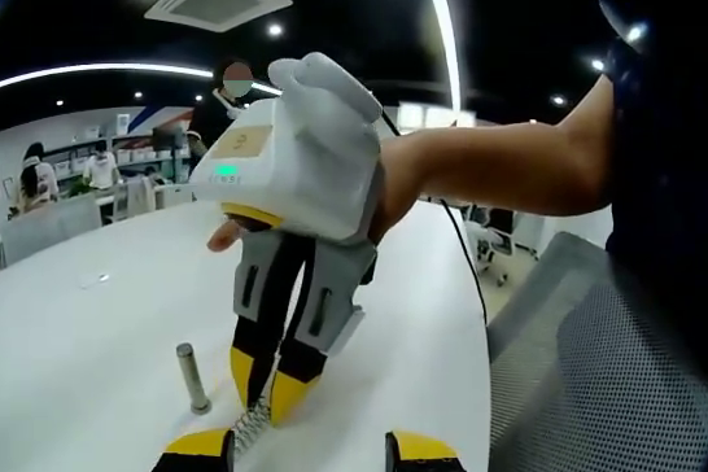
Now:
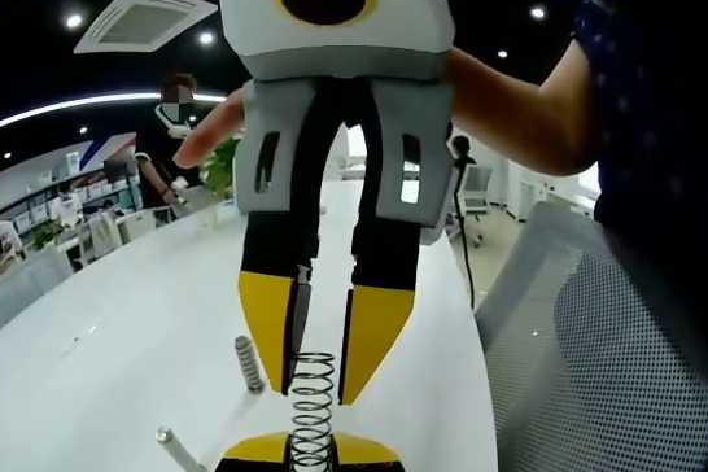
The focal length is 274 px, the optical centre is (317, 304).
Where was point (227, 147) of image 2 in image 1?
hidden
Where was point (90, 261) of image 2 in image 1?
[120, 219]
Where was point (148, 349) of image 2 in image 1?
[174, 296]
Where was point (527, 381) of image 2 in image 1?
[525, 395]
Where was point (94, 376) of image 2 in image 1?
[114, 310]
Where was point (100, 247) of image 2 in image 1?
[134, 208]
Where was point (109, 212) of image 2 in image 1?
[150, 178]
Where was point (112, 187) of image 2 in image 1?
[156, 155]
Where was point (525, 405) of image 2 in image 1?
[521, 417]
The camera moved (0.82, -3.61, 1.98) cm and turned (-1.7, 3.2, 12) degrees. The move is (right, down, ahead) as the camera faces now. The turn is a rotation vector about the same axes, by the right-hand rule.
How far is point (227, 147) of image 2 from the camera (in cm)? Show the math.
In image 1: hidden, so can't triangulate
Estimated depth ≈ 65.5 cm
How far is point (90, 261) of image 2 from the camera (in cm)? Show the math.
In image 1: (120, 219)
Lens distortion: too large to triangulate
Estimated depth ≈ 191.4 cm
